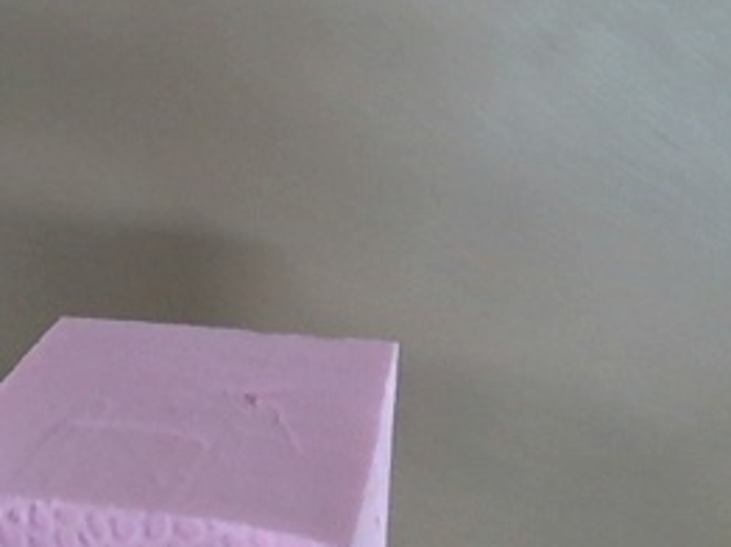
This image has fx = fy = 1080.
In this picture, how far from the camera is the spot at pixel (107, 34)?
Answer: 0.243 m
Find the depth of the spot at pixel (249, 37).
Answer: 0.244 m
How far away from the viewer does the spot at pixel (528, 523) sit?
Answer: 0.274 m
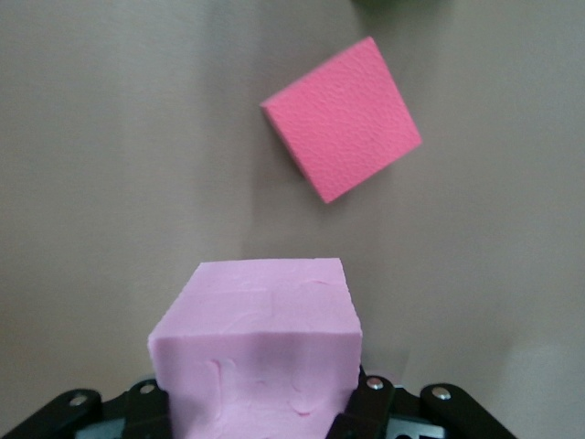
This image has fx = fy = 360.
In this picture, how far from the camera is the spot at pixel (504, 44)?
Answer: 0.231 m
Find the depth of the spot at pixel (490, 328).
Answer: 0.297 m
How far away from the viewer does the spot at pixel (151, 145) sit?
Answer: 0.217 m
